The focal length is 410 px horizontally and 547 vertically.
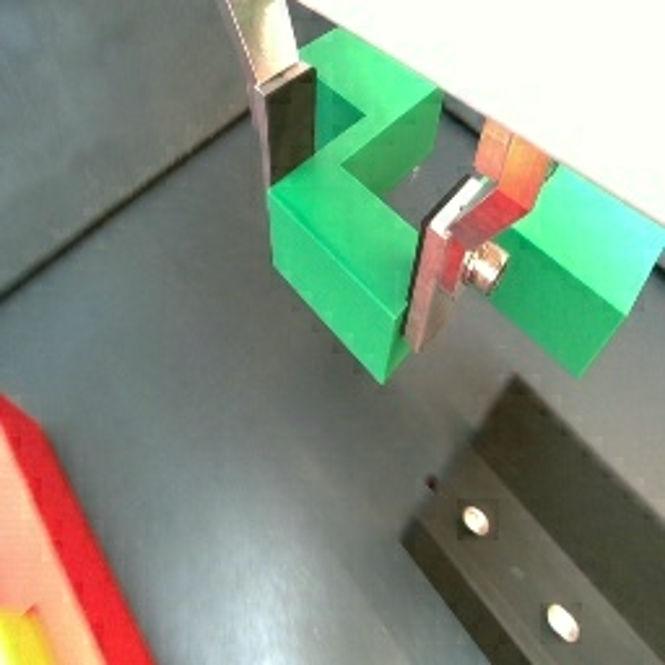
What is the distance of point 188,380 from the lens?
25.9 cm

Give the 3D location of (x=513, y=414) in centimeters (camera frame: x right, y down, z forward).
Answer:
(10.1, 3.2, 21.7)

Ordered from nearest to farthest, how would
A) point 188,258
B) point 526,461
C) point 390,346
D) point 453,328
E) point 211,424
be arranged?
point 390,346 → point 526,461 → point 211,424 → point 453,328 → point 188,258

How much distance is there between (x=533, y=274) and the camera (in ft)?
0.524

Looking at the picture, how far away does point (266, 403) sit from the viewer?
0.252 metres

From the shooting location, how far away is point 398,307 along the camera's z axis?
13.7cm

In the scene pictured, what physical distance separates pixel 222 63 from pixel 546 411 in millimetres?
312

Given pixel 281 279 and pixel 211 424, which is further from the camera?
pixel 281 279

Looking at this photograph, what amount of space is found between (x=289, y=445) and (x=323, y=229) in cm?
11.9

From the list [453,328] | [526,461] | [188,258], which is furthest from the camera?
[188,258]

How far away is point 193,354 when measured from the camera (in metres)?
0.266

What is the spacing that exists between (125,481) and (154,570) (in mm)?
43

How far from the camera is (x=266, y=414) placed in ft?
0.817

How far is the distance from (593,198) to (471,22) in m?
0.134

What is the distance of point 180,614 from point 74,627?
59 mm

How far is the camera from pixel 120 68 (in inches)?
11.84

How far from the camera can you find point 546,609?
199 mm

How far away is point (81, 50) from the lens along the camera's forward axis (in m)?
0.287

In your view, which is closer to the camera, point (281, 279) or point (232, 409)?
point (232, 409)

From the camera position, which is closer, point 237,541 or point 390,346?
point 390,346

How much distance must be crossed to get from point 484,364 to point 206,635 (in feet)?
0.650

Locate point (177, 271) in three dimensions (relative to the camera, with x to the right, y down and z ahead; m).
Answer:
(-0.106, -0.035, 0.294)

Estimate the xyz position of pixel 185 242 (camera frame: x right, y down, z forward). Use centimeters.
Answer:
(-10.4, -5.2, 30.4)
